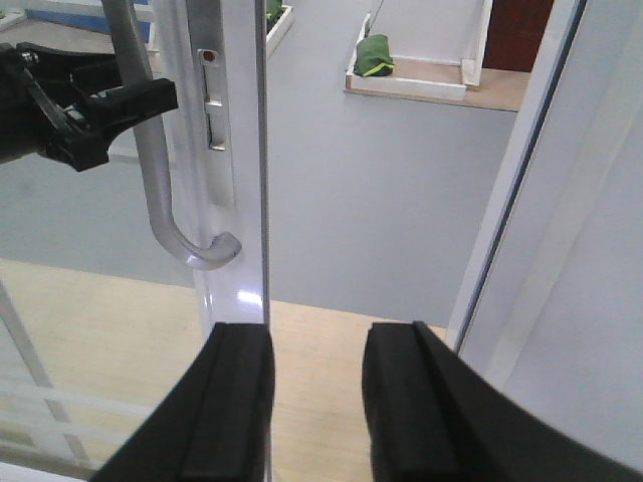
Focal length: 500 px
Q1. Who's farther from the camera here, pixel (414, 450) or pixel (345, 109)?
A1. Pixel (345, 109)

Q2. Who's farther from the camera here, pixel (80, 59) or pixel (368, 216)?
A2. Pixel (368, 216)

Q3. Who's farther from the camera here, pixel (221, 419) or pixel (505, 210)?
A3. Pixel (505, 210)

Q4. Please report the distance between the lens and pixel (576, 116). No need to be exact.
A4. About 14 inches

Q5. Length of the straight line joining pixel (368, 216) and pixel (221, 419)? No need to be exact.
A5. About 67 inches

